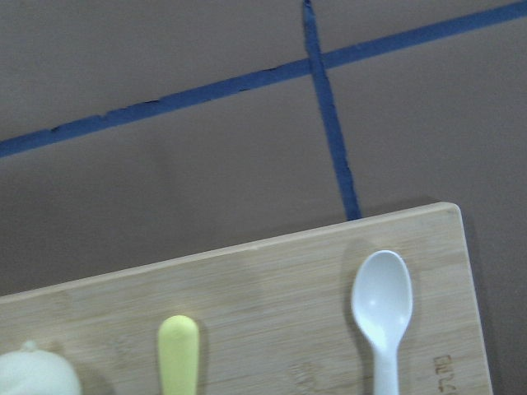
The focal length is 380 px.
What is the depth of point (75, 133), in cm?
23.6
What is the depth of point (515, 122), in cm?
23.7
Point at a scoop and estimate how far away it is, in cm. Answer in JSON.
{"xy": [381, 294], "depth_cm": 21.9}
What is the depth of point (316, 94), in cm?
23.6
